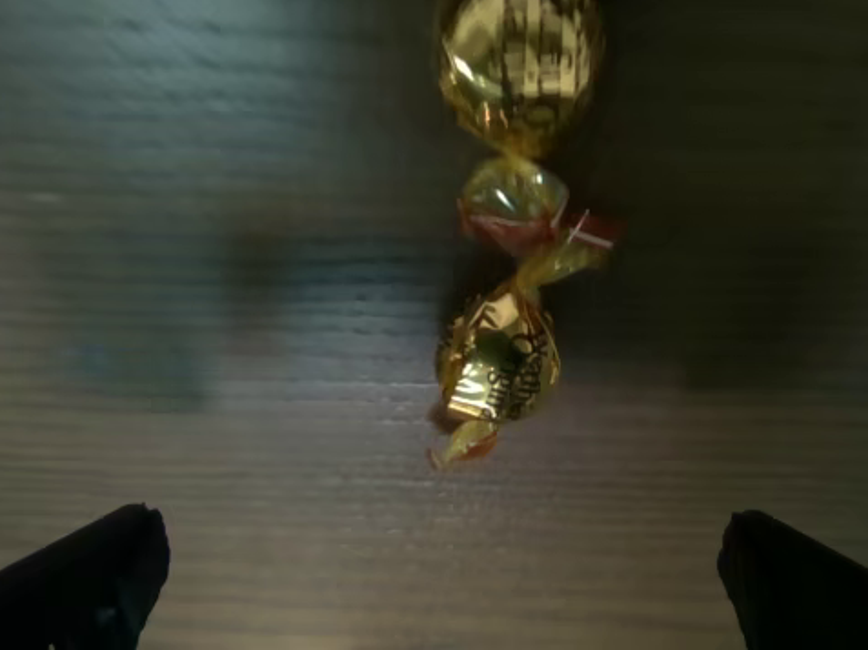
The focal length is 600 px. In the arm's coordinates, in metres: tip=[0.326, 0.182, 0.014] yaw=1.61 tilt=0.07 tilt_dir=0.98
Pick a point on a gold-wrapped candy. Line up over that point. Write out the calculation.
Gold-wrapped candy: at (499, 352)
Going straight down, the gripper lands at: (447, 435)
Error right in the image ≈ 0.008 m
Error up in the image ≈ 0.022 m
Image right, in the arm's axes = (cos(yaw), sin(yaw)) = (cos(1.61), sin(1.61)) = (-0.039, 0.999)
Image up, in the arm's axes = (-sin(yaw), cos(yaw)) = (-0.999, -0.039)
Move = error right * image right + error up * image up = 0.008 * (-0.039, 0.999) + 0.022 * (-0.999, -0.039) = (-0.022, 0.007) m
New position = tip + move = (0.326, 0.182) + (-0.022, 0.007) = (0.304, 0.189) m
Length of the move = sqrt((-0.022)^2 + 0.007^2) = 0.023 m
Already lined up (within 0.02 m)? 0.023 >= 0.02, so no
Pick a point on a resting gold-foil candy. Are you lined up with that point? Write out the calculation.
Resting gold-foil candy: at (519, 39)
Going straight down, the gripper lands at: (447, 435)
Error right in the image ≈ 0.008 m
Error up in the image ≈ 0.070 m
Image right, in the arm's axes = (cos(yaw), sin(yaw)) = (cos(1.61), sin(1.61)) = (-0.039, 0.999)
Image up, in the arm's axes = (-sin(yaw), cos(yaw)) = (-0.999, -0.039)
Move = error right * image right + error up * image up = 0.008 * (-0.039, 0.999) + 0.070 * (-0.999, -0.039) = (-0.070, 0.005) m
New position = tip + move = (0.326, 0.182) + (-0.070, 0.005) = (0.256, 0.187) m
Length of the move = sqrt((-0.070)^2 + 0.005^2) = 0.070 m
Lined up (within 0.02 m)? 0.070 >= 0.02, so no
